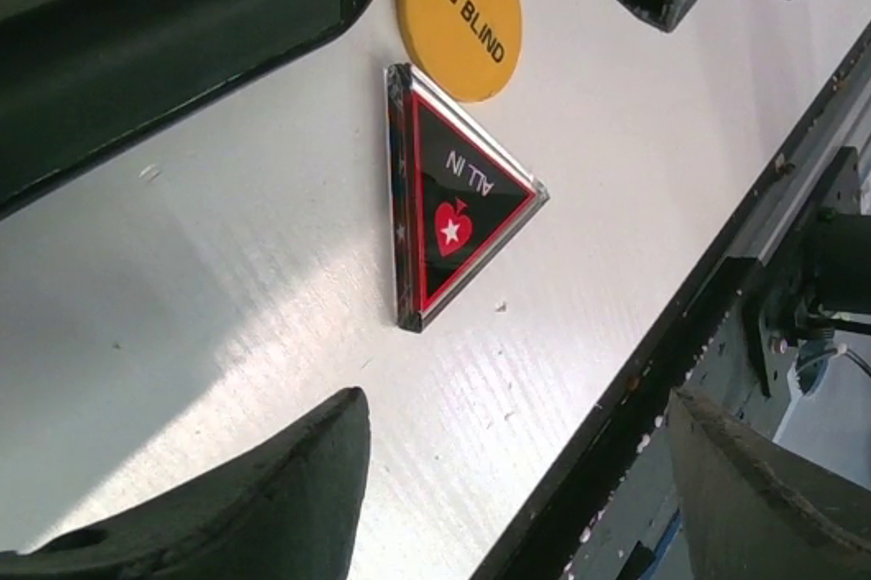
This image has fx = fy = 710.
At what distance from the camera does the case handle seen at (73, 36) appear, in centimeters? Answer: 11.1
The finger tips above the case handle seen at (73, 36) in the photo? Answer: no
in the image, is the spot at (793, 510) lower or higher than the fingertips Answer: lower
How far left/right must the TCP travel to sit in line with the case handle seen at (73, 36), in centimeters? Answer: 7.0 left
